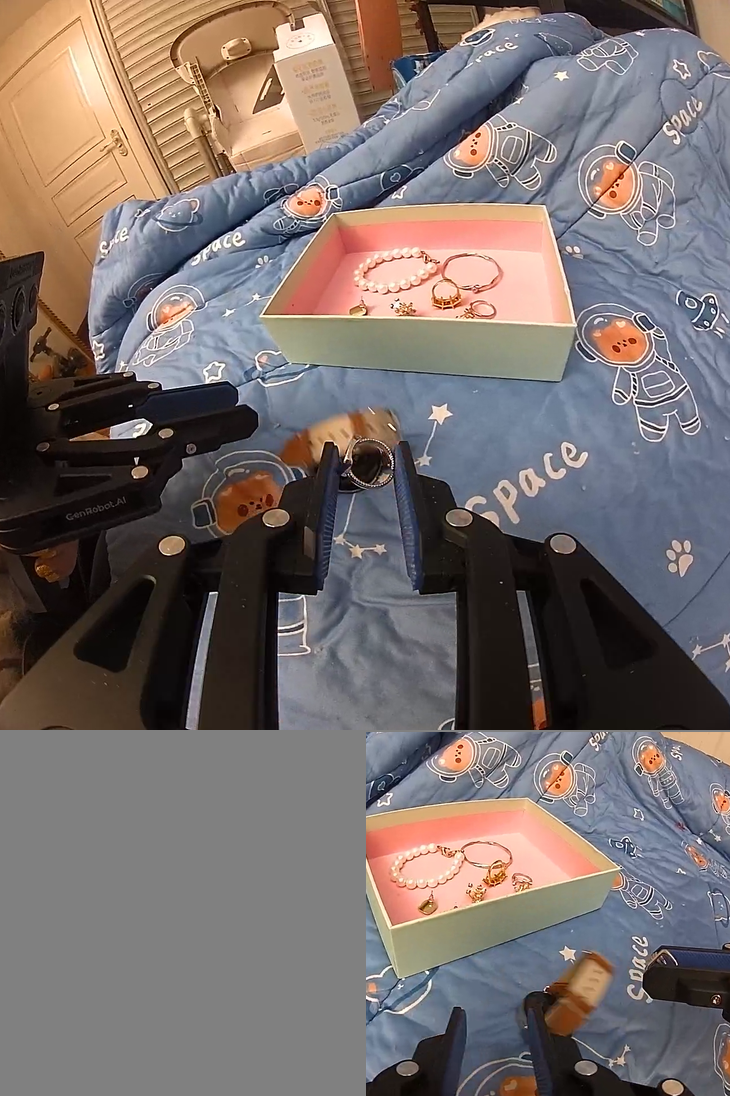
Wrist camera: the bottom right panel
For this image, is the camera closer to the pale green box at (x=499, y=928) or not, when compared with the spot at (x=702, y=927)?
yes
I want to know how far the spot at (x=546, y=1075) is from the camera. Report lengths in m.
0.08 m
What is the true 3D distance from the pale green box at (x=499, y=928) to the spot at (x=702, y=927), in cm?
26 cm
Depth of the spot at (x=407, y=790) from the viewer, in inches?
11 in
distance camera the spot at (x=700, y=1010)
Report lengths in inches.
9 in
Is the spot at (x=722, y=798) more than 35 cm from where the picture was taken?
yes
